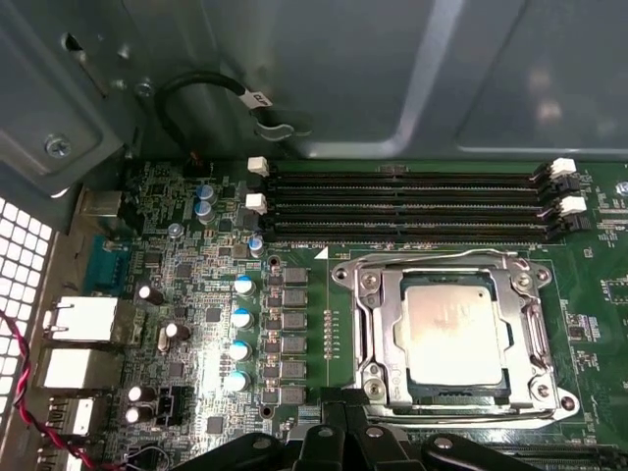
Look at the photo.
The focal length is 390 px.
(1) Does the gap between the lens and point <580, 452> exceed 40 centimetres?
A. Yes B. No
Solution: B
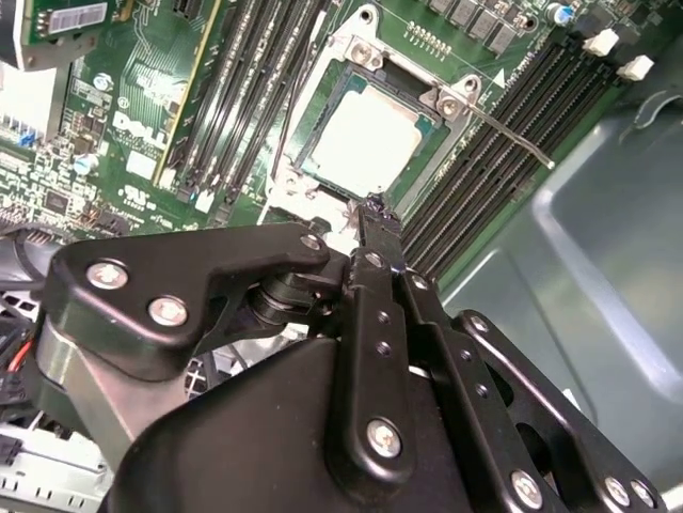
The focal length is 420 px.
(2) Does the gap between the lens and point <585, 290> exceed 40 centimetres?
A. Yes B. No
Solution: B
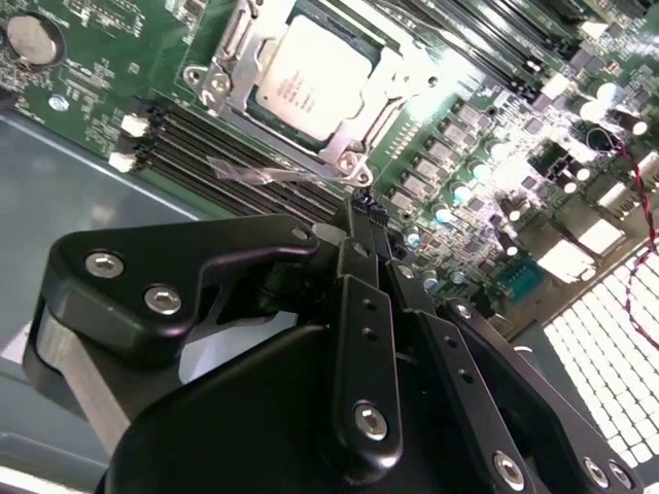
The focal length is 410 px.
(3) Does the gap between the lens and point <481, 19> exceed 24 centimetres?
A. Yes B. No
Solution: B
